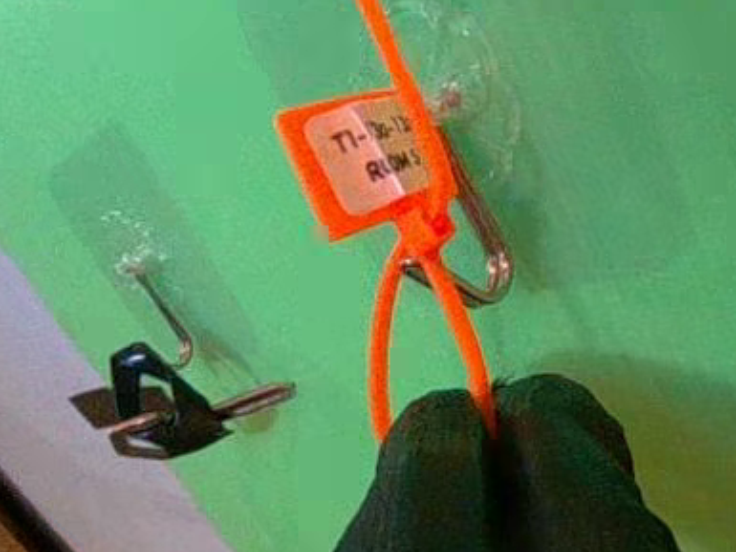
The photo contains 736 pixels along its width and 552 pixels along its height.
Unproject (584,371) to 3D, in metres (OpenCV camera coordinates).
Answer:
(0.030, 0.013, 0.104)

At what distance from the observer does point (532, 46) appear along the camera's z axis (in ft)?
0.27

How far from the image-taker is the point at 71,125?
0.549 feet

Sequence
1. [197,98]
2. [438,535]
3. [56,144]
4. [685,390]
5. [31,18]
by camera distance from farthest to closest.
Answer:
[56,144], [31,18], [197,98], [685,390], [438,535]

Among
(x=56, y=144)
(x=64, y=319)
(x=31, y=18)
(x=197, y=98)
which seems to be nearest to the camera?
(x=197, y=98)

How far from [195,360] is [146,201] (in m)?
0.05

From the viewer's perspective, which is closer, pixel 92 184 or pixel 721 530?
pixel 721 530

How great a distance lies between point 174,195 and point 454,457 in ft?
0.31

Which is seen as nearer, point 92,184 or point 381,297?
point 381,297

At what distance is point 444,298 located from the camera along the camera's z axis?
9.8cm

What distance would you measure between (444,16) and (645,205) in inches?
1.21

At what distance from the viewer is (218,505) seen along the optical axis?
25.8 cm

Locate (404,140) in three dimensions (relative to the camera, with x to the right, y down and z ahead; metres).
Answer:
(0.005, -0.016, 0.095)

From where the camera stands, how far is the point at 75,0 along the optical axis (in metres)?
0.14

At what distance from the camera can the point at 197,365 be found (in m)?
0.20

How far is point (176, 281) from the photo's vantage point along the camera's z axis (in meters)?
0.18

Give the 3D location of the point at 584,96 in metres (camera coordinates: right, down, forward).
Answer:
(0.023, -0.019, 0.081)

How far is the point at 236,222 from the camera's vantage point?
0.473ft

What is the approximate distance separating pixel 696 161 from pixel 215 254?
10.3 cm

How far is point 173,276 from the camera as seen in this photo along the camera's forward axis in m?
0.18

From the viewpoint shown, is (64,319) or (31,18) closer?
(31,18)

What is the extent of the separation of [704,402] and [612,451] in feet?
0.04

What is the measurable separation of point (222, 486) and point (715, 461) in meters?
0.18
